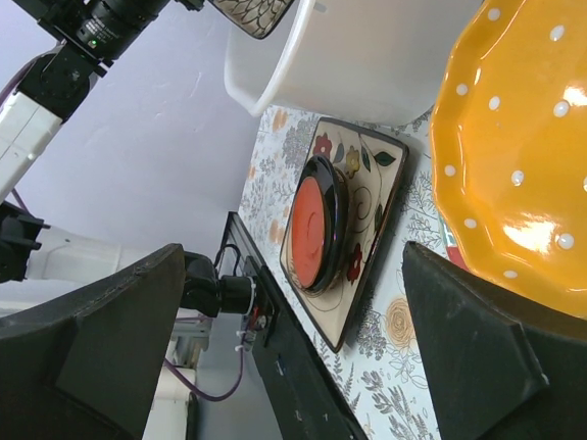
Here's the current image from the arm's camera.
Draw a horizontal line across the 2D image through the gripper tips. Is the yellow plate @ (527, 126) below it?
No.
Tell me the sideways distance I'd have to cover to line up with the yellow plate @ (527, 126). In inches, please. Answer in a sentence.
The off-center distance of the yellow plate @ (527, 126) from the gripper centerline is 5.0 inches to the right.
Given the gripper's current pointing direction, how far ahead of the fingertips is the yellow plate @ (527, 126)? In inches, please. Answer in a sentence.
The approach depth from the fingertips to the yellow plate @ (527, 126) is about 3.6 inches.
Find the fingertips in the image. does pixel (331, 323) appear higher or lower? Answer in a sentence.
In the image, pixel (331, 323) appears lower than the fingertips.
